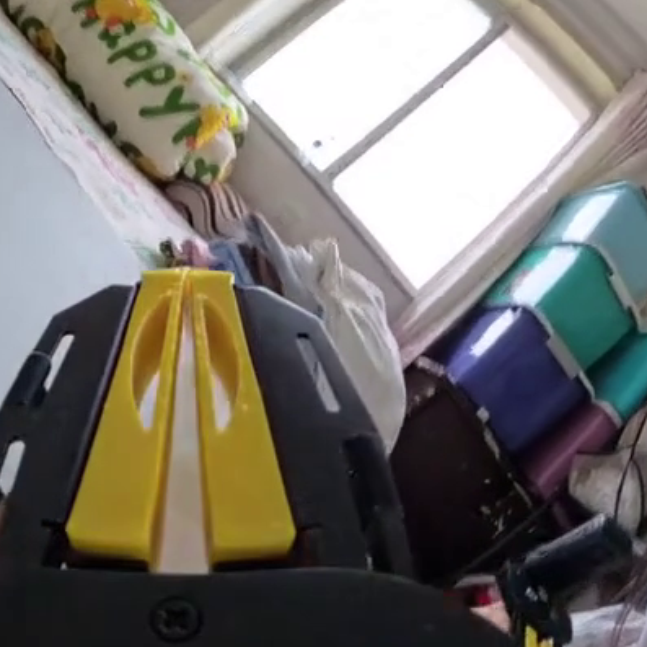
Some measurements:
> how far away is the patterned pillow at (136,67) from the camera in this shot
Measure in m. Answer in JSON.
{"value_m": 1.34}
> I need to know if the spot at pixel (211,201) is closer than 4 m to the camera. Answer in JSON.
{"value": true}
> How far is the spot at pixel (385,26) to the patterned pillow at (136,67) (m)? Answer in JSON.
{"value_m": 1.61}
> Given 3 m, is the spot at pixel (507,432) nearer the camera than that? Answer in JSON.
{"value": true}
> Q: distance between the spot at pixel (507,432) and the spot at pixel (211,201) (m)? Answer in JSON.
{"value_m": 1.37}
